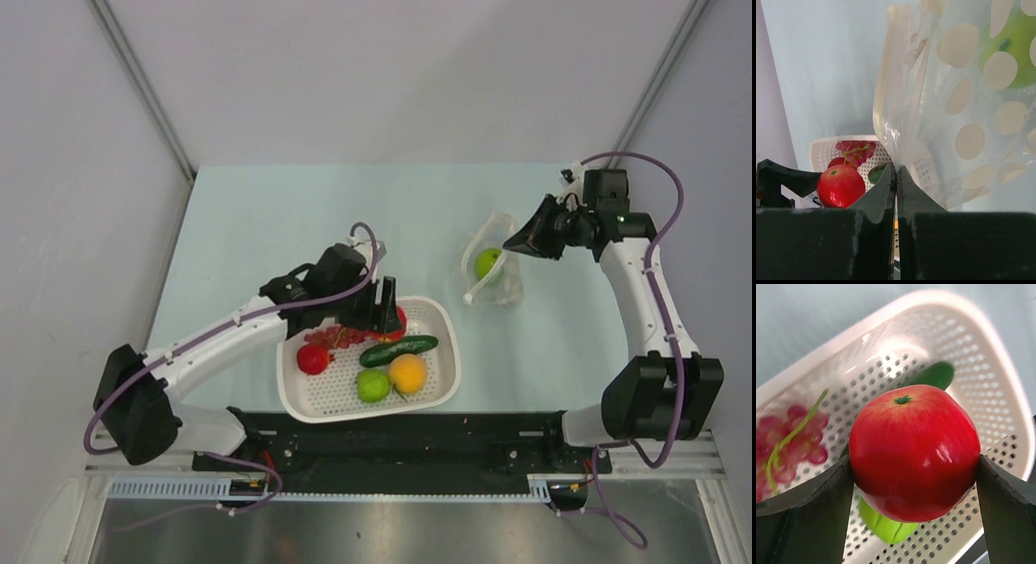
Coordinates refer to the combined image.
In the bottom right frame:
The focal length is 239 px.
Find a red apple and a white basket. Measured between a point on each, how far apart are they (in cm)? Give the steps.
Red apple: pixel (914, 452), depth ≈ 11.6 cm
White basket: pixel (1016, 406), depth ≈ 25.2 cm
Gap across the image ≈ 11.2 cm
Depth gap = 25.2 - 11.6 = 13.6 cm
Straight-line distance = sqrt(gap across the image^2 + depth gap^2) = sqrt(11.2^2 + 13.6^2) = 17.6 cm
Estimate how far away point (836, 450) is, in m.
0.26
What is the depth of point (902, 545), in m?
0.29
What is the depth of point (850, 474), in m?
0.13
